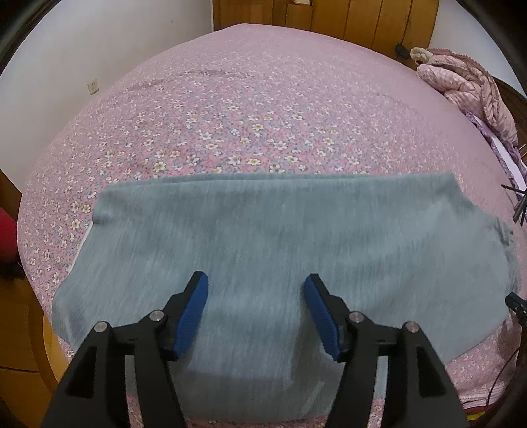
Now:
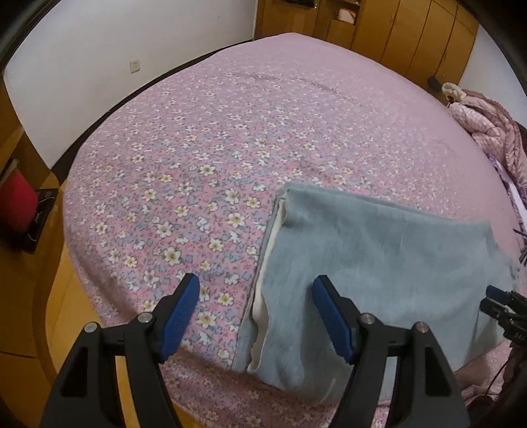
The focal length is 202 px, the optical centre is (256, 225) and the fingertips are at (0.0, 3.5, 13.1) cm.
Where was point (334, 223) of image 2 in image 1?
[130, 214]
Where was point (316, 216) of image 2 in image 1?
[118, 211]
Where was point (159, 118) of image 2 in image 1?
[89, 147]
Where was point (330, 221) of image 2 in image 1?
[128, 213]
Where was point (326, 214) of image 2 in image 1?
[125, 207]
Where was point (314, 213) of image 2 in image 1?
[116, 208]
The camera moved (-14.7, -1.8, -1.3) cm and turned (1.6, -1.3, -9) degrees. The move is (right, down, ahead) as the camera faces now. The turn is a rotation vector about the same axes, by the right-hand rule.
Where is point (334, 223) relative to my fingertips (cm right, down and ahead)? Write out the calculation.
In image 1: (130, 214)
Lens distortion: too large to triangulate
Depth by eye ~ 13.8 cm
Right of the camera ~ 5.6 cm
Down from the camera ~ -0.2 cm
Offset = (right, down, depth) - fingertips = (5.6, -0.2, 13.8) - (0.0, 3.5, 13.1) = (5.6, -3.7, 0.7) cm
Between the fingers? no
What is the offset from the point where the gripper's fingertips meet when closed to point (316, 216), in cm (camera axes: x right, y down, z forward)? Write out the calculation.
In image 1: (118, 211)
Lens distortion: too large to triangulate
Depth by eye ~ 13.9 cm
Right of the camera ~ 4.3 cm
Down from the camera ~ -0.7 cm
Offset = (right, down, depth) - fingertips = (4.3, -0.7, 13.9) - (0.0, 3.5, 13.1) = (4.3, -4.2, 0.8) cm
Between the fingers? no
